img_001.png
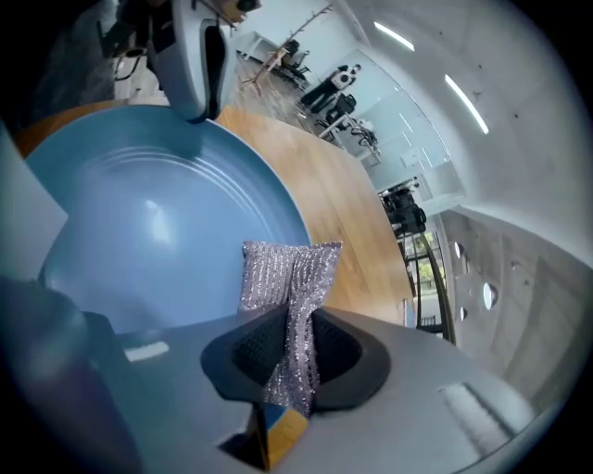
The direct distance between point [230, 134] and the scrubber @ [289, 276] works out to 0.133 m.
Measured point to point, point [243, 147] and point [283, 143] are 0.135 m apart.
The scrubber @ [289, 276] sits 0.120 m from the camera.
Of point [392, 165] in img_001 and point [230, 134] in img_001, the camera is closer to point [230, 134] in img_001.
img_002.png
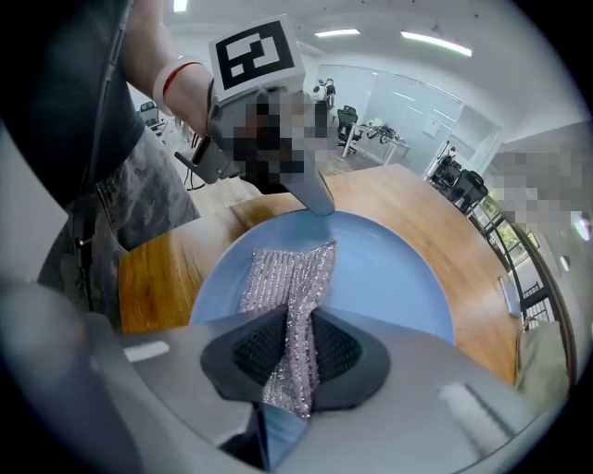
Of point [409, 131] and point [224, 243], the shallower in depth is point [224, 243].
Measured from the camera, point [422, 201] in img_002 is 0.337 m away.
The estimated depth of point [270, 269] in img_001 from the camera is 0.120 m.
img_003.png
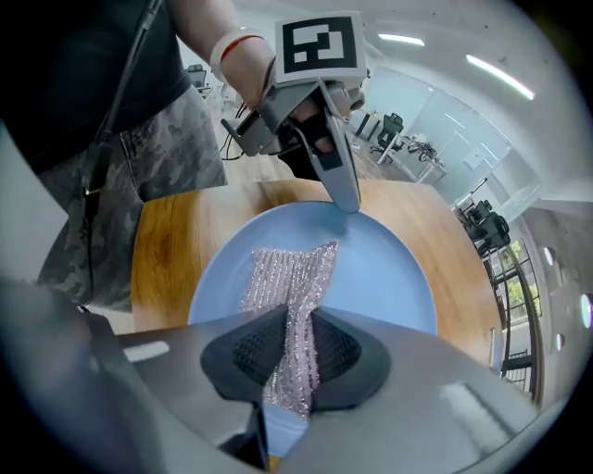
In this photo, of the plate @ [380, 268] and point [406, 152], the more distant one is point [406, 152].
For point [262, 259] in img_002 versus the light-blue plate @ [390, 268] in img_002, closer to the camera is point [262, 259] in img_002.
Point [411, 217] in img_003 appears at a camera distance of 0.268 m.
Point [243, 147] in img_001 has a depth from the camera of 0.105 m.
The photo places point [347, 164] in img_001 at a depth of 0.426 m.
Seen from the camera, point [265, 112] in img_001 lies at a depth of 1.551 m.
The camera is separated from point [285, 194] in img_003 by 0.195 m.
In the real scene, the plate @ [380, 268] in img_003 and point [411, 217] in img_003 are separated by 0.216 m, point to point.
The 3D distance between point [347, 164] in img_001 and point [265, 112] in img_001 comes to 1.974 m.
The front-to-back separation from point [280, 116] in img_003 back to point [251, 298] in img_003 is 0.025 m.
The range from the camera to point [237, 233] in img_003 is 0.114 m.
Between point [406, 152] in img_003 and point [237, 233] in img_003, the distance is 3.873 m.
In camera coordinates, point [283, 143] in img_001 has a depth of 0.209 m.
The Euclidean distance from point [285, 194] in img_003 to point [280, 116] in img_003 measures 0.111 m.
